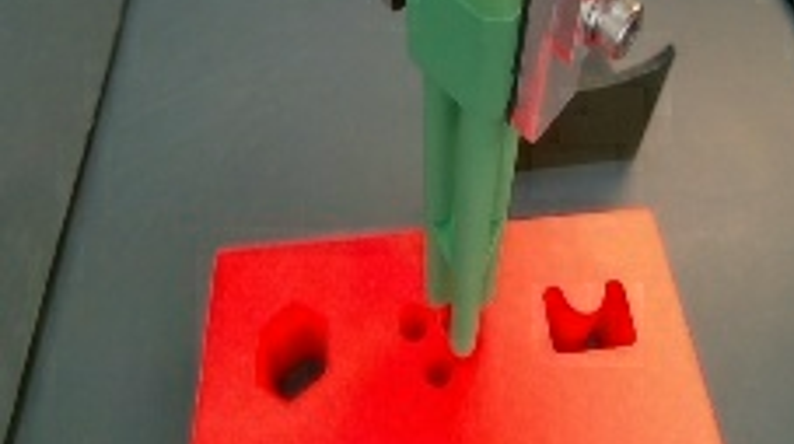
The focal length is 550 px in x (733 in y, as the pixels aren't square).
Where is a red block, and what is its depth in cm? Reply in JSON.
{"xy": [337, 421], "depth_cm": 23.8}
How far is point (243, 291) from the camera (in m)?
0.264
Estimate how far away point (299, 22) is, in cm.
42.1
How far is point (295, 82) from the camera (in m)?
0.393
